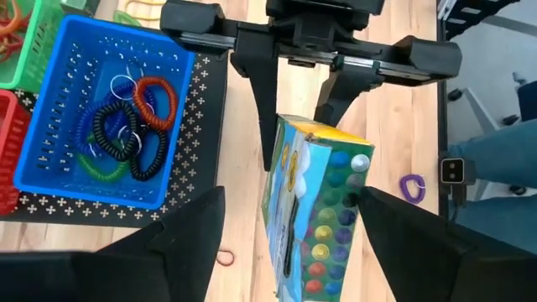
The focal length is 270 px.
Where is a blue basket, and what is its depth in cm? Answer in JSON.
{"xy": [99, 46], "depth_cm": 26.0}
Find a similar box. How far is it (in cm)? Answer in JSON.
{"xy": [321, 156], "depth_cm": 9.4}
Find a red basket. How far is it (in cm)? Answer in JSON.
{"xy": [15, 117], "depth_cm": 21.9}
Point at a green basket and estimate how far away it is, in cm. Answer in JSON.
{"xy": [23, 68], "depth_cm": 22.1}
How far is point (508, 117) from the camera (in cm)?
152.6
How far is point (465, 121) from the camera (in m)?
1.459
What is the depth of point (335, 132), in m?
0.116
